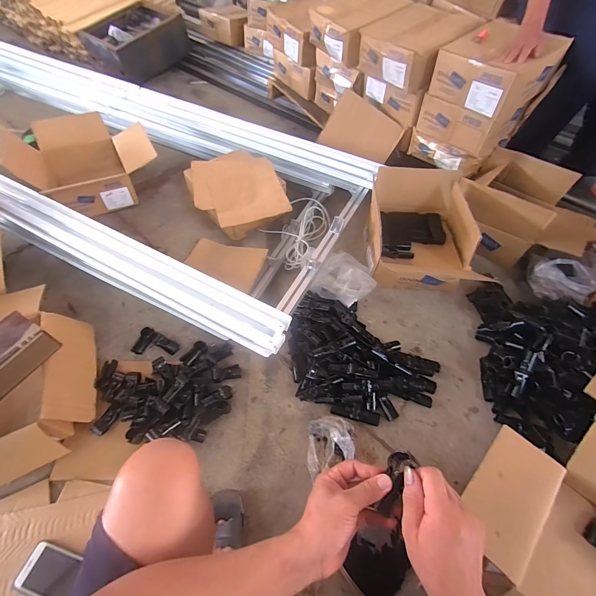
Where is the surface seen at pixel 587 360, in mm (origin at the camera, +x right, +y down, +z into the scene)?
(778, 168, 829)

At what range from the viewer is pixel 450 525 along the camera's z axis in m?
0.336

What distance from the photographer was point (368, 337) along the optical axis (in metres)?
0.934

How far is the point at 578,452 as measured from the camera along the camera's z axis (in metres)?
0.686

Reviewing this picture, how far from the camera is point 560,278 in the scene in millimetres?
1006

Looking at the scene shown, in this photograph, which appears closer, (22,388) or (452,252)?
(22,388)

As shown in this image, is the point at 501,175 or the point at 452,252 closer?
the point at 452,252

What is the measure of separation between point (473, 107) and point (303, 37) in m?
0.866

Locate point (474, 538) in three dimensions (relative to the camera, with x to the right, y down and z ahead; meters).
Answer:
(0.193, 0.263, 0.337)

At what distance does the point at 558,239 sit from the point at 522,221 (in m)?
0.135

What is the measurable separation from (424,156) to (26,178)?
1463 mm

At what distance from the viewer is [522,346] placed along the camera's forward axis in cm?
88.6

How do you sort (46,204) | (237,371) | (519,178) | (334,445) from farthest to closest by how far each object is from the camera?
(519,178) → (46,204) → (237,371) → (334,445)

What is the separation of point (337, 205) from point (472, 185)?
19.37 inches

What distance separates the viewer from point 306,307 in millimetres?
1006

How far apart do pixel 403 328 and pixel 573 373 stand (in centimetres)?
44.6

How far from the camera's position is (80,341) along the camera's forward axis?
82.7 cm

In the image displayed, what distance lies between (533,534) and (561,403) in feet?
1.124

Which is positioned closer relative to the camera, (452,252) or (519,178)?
(452,252)

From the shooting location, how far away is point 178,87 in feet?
6.614

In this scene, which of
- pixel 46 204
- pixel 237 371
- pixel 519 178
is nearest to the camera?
pixel 237 371

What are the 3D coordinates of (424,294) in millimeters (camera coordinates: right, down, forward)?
(454, -13, 1105)

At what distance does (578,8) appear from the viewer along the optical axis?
1068mm
